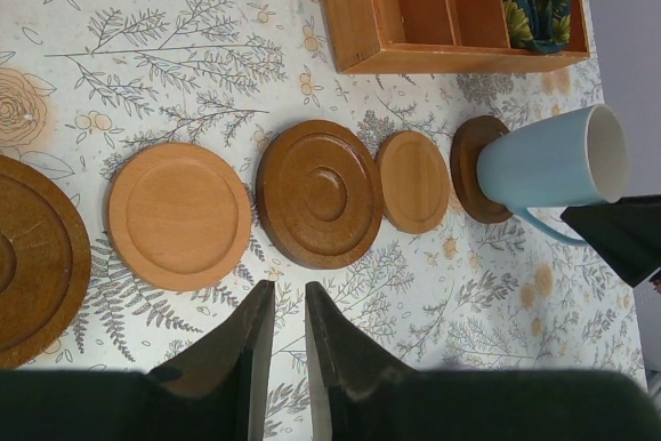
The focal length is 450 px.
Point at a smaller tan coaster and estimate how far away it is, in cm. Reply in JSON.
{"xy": [413, 170], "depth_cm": 38.4}
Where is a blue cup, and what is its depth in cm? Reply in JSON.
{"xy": [565, 159], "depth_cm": 35.3}
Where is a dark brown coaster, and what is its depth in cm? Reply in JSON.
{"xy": [476, 133], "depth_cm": 43.4}
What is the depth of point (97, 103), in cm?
24.9
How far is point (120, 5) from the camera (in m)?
0.26
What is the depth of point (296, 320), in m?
0.32
